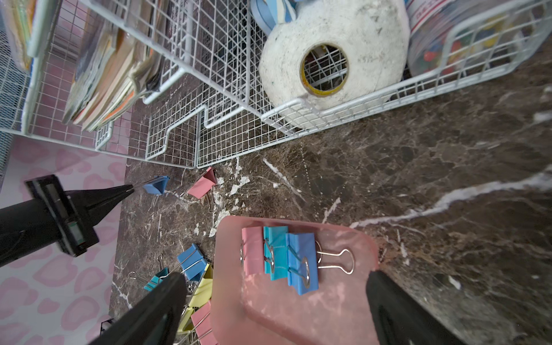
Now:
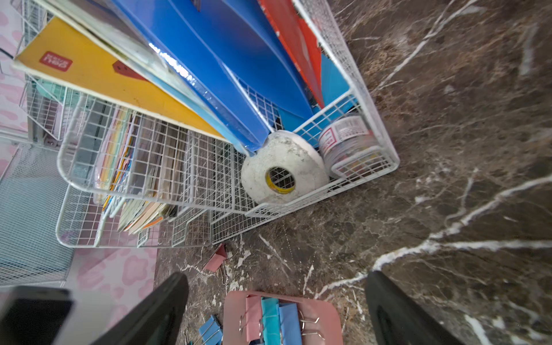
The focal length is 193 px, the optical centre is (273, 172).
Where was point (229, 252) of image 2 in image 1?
[220, 178]
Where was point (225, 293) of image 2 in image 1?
[212, 222]
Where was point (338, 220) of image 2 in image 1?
[389, 143]
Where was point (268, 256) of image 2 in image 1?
[275, 185]
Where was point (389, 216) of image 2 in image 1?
[480, 139]
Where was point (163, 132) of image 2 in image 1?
out of view
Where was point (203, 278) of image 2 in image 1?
[184, 205]
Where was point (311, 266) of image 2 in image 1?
[337, 199]
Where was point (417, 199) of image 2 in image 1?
[537, 117]
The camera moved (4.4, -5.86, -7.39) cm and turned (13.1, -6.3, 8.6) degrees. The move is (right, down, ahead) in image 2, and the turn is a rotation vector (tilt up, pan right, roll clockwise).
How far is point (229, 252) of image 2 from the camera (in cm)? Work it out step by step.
Match in image 1: (220, 178)
Lens distortion: small, but non-square pixels can throw off triangulation
Depth ≈ 39.6 cm
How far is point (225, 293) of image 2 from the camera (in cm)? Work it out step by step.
Match in image 1: (212, 222)
Lens distortion: small, but non-square pixels can throw off triangulation
Depth ≈ 37.7 cm
